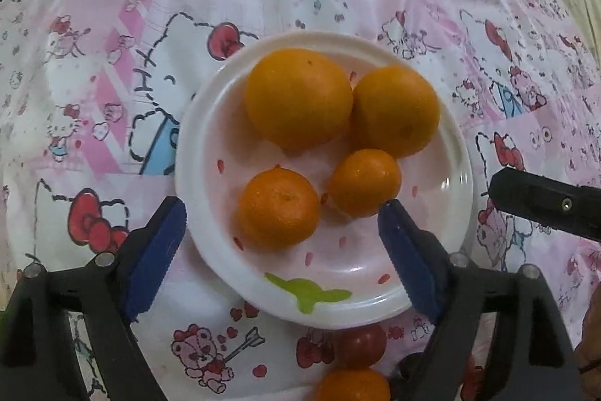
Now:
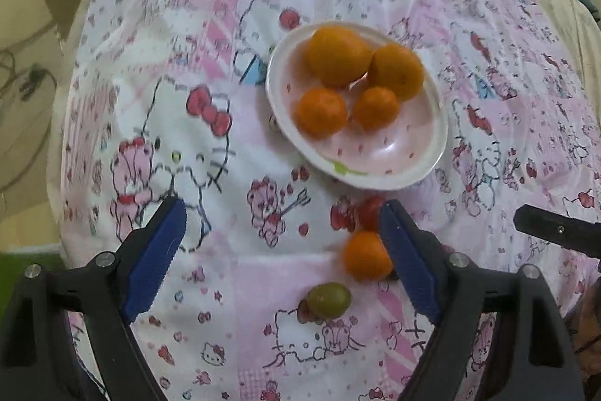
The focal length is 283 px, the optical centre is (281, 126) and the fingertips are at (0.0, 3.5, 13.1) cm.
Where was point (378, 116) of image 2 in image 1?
[367, 201]
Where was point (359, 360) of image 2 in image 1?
out of view
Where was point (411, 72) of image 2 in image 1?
[419, 115]
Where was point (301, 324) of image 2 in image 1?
out of view
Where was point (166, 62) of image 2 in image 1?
[41, 154]
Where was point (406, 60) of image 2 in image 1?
[411, 95]
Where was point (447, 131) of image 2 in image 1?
[472, 190]
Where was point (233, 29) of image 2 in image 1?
[132, 79]
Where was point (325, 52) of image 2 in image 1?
[273, 104]
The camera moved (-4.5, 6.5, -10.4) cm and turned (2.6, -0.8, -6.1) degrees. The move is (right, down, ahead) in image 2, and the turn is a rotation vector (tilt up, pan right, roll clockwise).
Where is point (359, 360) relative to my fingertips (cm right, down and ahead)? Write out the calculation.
Match in image 1: out of view, so can't triangulate
Estimated depth ≈ 16.1 cm
Right of the camera ≈ 6.2 cm
Down from the camera ≈ 18.6 cm
Offset = (right, down, depth) - fingertips = (6.2, 18.6, 16.1) - (0.0, 3.5, 13.1) = (6.2, 15.1, 3.0) cm
Between the fingers? no
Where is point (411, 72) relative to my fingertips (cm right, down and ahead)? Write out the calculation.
Match in image 1: (419, 115)
Lens distortion: too large to triangulate
Estimated depth ≈ 26.0 cm
Right of the camera ≈ 13.1 cm
Down from the camera ≈ -5.4 cm
Offset = (right, down, depth) - fingertips = (13.1, -5.4, 26.0) - (0.0, 3.5, 13.1) = (13.1, -8.9, 12.9) cm
Between the fingers? no
